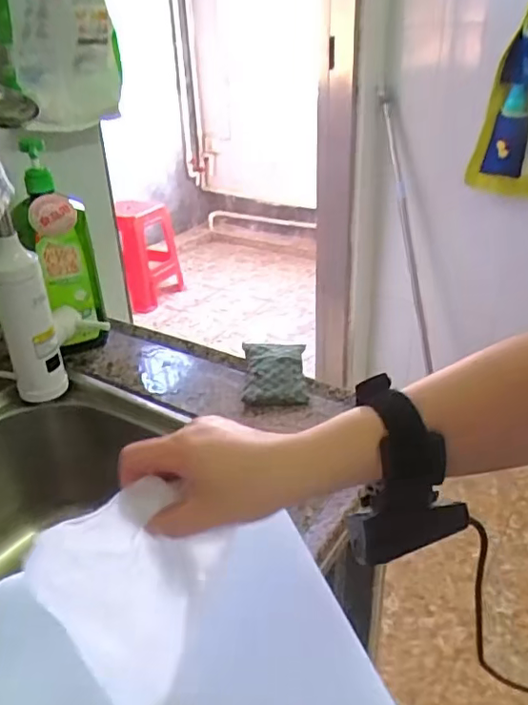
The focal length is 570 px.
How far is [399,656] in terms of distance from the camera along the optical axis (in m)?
1.189

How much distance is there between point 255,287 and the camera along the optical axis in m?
2.840

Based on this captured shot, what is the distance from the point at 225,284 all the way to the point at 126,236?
552 mm

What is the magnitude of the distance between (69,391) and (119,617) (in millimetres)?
411

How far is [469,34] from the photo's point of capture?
1.880 metres

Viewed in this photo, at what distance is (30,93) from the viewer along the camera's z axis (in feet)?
2.282

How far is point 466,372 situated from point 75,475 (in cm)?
54.6

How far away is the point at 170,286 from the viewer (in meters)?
2.824

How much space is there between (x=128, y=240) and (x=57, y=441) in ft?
6.721

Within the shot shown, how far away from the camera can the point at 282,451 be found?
0.333m

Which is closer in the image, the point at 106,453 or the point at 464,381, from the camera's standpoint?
the point at 464,381

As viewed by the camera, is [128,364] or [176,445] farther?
[128,364]

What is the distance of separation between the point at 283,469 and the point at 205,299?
251.4 cm

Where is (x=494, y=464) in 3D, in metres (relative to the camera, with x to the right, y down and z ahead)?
(0.136, 0.066, 0.345)

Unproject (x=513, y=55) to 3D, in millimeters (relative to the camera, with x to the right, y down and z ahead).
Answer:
(527, -627, 1215)

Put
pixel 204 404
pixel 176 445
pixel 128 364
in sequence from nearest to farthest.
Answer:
pixel 176 445
pixel 204 404
pixel 128 364

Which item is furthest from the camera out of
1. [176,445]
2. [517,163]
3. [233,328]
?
[233,328]

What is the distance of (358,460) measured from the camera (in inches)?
13.02

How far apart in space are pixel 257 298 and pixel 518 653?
6.053ft

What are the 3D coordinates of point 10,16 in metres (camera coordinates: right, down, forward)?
(-0.296, -0.391, 0.655)

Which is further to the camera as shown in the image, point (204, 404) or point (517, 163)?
point (517, 163)

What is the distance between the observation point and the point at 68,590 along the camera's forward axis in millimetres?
360

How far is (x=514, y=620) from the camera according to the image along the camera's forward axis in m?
1.260
